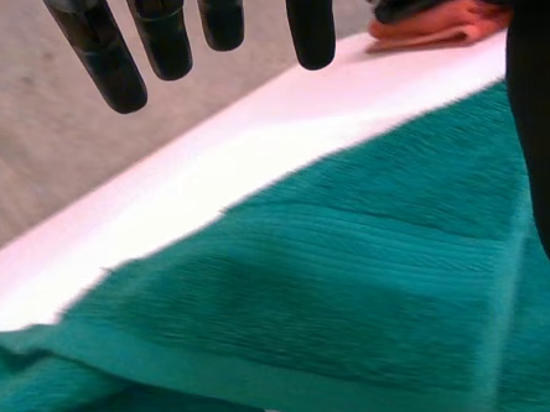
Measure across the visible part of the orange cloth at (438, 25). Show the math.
Physical size: about 4.3 cm
Edge pixels: (437, 5), (440, 45)
Size in the image = sqrt((440 - 437)^2 + (45 - 5)^2) = 40 px
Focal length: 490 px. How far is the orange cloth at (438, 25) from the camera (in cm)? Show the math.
Distance = focal length * physical size / size in the image = 490 * 4.3 / 40 = 52.7 cm
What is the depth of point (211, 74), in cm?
76.2
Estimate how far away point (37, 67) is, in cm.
58.0
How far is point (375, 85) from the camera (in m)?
0.512
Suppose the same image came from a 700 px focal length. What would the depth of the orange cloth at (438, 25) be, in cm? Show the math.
Distance = focal length * physical size / size in the image = 700 * 4.3 / 40 = 75.2 cm
